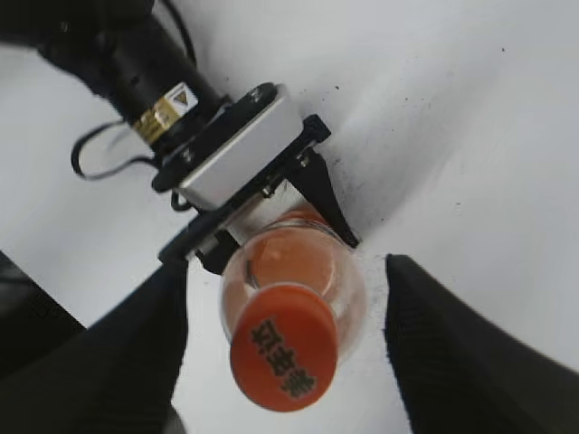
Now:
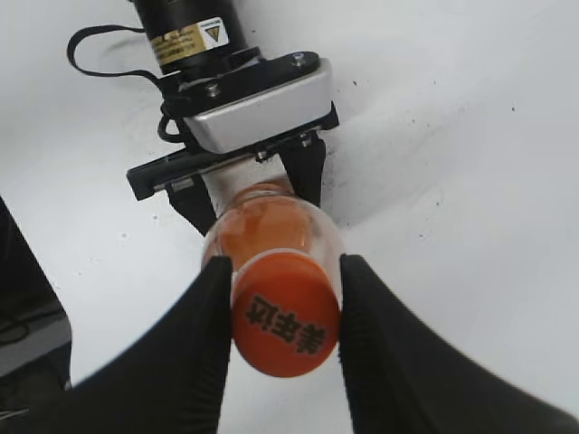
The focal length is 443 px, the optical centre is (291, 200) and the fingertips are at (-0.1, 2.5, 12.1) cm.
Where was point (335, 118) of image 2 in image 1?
[324, 129]
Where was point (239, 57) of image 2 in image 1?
[210, 112]
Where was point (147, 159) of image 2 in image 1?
[173, 233]
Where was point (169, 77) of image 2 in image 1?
[158, 154]
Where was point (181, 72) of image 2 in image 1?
[165, 146]
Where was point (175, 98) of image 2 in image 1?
[160, 173]
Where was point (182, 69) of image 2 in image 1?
[166, 142]
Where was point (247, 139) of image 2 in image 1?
[235, 186]
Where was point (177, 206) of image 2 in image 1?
[211, 268]
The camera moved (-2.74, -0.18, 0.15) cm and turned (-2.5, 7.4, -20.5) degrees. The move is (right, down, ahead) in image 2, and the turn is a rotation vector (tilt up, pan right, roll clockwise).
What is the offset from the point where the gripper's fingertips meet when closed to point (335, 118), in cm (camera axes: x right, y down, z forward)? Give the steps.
Same point in image 1: (324, 129)
Lens distortion: small
Without the rotation = (324, 129) rotated by (2.5, -7.4, 20.5) degrees = (294, 116)
Parallax in x = 294 - 335 = -41 px
Pixels from centre = 294 - 291 = 3 px
Depth = (focal length * move right - pixels from centre * move ahead) / parallax = (443 * (-2.74) - 3 * 0.15) / (-41) = (-1213.82 - 0.45) / (-41) = -1214.27 / (-41) = 29.6 cm
Right of the camera = (x - centre x) * depth / focal length = (335 - 291) * 29.6 / 443 = 2.9 cm
Down from the camera = (y - centre y) * depth / focal length = (118 - 200) * 29.6 / 443 = -5.5 cm
From the fingertips = (right, down, depth) - fingertips = (2.9, -5.5, 29.6) - (-0.1, 2.5, 12.1) = (3.0, -8.0, 17.5) cm
If I closed now, would that point be between the fingertips? no
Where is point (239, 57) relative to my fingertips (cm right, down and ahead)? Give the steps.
Same point in image 1: (210, 112)
Lens distortion: small
Without the rotation = (210, 112) rotated by (2.5, -7.4, 20.5) degrees = (191, 55)
Parallax in x = 191 - 239 = -48 px
Pixels from centre = 191 - 291 = -100 px
Depth = (focal length * move right - pixels from centre * move ahead) / parallax = (443 * (-2.74) - (-100) * 0.15) / (-48) = (-1213.82 - (-15)) / (-48) = -1198.82 / (-48) = 25.0 cm
Right of the camera = (x - centre x) * depth / focal length = (239 - 291) * 25.0 / 443 = -2.9 cm
Down from the camera = (y - centre y) * depth / focal length = (57 - 200) * 25.0 / 443 = -8.1 cm
From the fingertips = (right, down, depth) - fingertips = (-2.9, -8.1, 25.0) - (-0.1, 2.5, 12.1) = (-2.8, -10.6, 12.9) cm
If I closed now, would that point be between the fingertips? no
